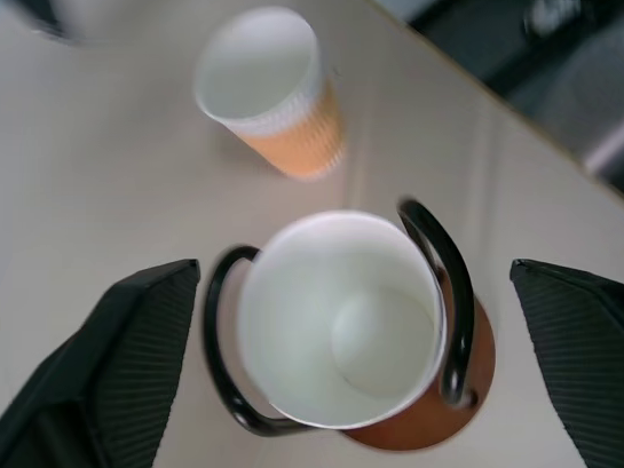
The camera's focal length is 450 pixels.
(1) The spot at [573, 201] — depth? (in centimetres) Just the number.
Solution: 24.4
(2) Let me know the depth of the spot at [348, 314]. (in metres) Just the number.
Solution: 0.256
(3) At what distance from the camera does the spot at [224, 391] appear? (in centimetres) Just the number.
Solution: 15.8
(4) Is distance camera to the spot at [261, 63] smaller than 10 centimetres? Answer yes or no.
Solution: no
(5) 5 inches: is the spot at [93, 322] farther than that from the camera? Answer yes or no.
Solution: no
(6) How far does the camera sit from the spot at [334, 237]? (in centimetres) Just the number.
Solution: 18.7
